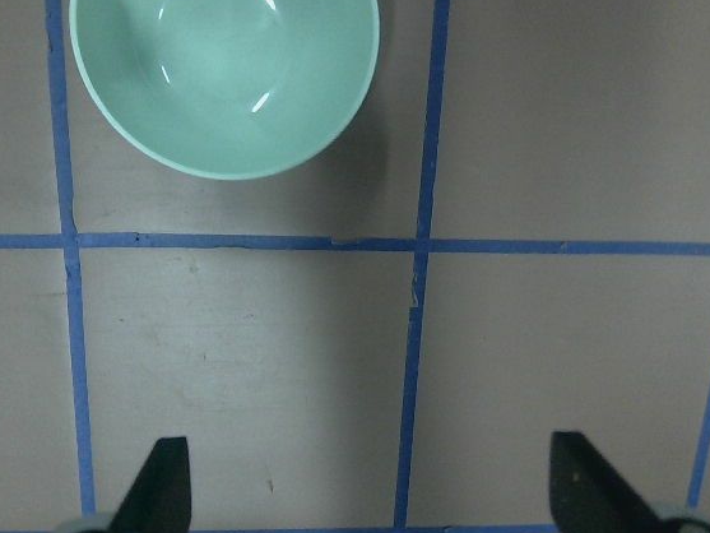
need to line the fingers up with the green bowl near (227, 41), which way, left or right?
left
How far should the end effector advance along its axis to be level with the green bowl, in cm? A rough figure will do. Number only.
23
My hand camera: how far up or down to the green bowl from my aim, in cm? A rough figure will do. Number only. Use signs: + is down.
-15
